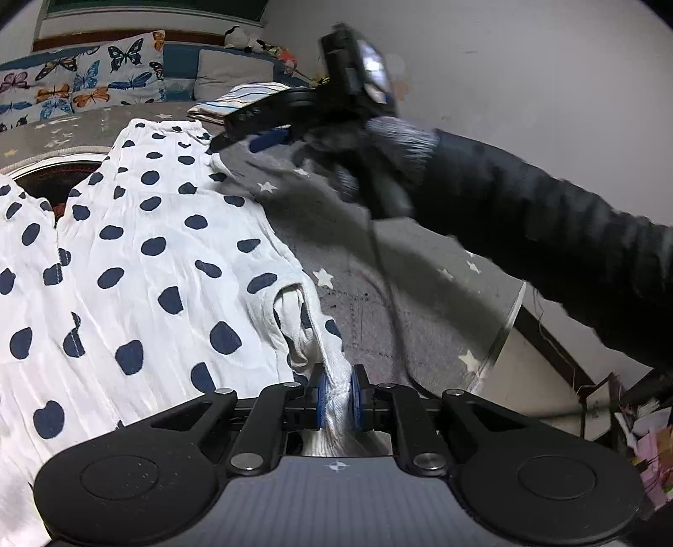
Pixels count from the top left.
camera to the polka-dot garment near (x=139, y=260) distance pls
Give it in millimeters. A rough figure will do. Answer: approx. 185mm
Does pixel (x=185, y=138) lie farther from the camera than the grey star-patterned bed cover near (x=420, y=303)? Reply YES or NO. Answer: YES
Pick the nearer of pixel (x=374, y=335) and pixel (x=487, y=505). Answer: pixel (x=487, y=505)
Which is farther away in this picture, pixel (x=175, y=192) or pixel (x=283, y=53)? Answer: pixel (x=283, y=53)
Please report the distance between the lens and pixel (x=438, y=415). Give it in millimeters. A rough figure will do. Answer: approx. 89mm
